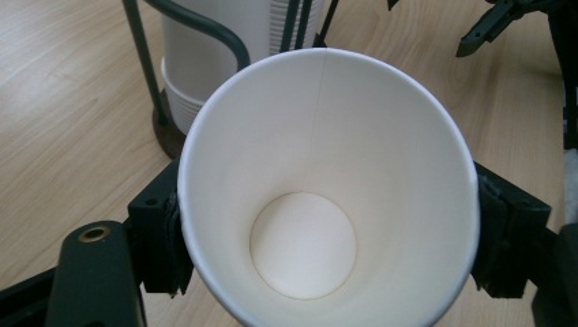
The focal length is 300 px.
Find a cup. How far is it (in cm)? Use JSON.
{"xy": [327, 177], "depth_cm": 12.6}
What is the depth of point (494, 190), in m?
0.070
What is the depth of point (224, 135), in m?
0.082
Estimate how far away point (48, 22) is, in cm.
28.1
